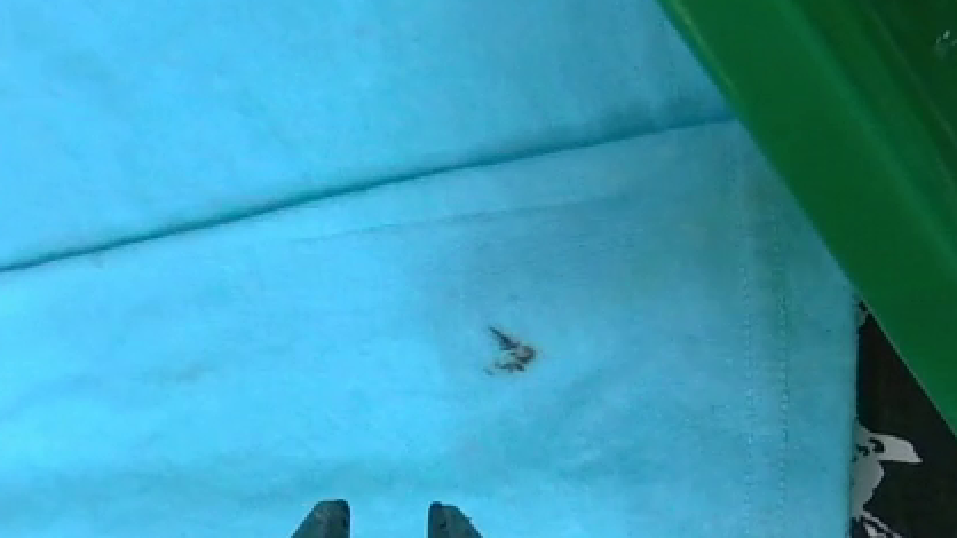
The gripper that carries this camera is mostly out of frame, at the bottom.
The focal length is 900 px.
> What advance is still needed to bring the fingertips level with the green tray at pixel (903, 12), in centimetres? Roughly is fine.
6 centimeters
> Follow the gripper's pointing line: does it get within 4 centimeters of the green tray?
no
